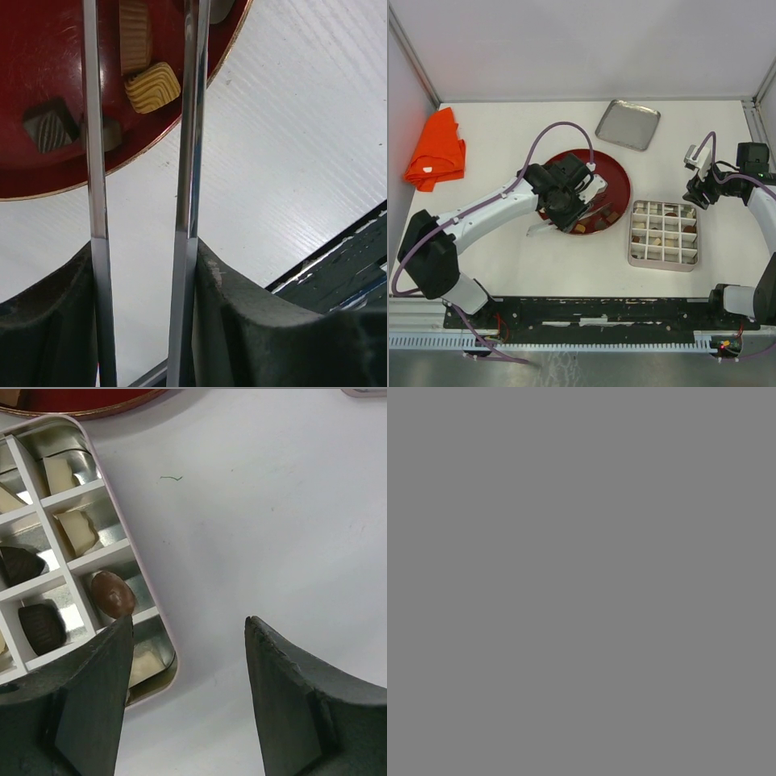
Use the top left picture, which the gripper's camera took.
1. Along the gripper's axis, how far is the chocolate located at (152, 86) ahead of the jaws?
3.1 inches
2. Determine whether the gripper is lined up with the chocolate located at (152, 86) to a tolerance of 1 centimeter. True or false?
false
